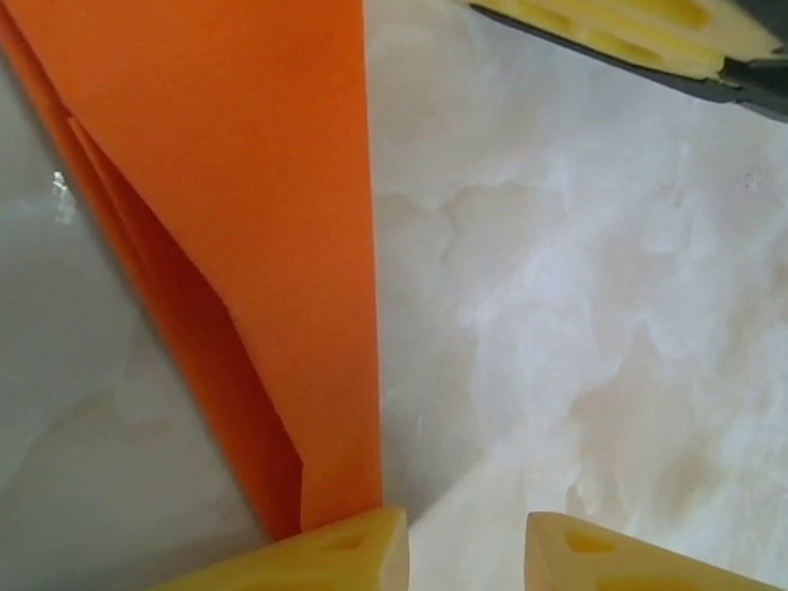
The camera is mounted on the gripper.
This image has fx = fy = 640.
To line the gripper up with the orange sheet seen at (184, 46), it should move 1.3 inches left and 2.6 inches up.
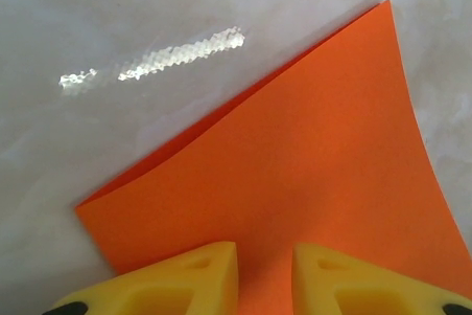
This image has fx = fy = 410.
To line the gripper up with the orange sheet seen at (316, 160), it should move 0.5 inches right and 0.5 inches up.
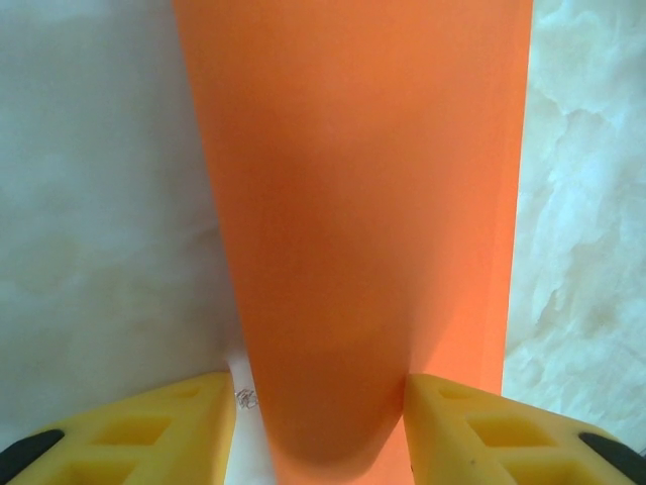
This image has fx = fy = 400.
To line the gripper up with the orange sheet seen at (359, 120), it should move 0.3 inches right and 2.3 inches up.
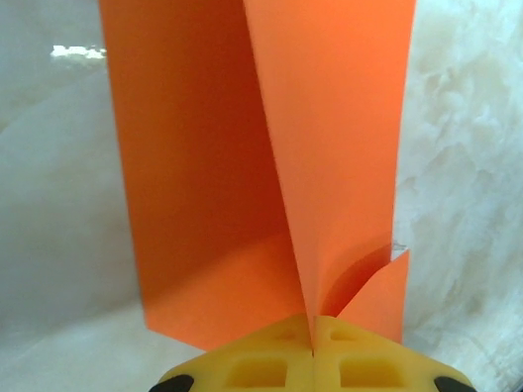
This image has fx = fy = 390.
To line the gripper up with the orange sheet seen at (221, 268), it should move 1.0 inches left and 0.2 inches up.
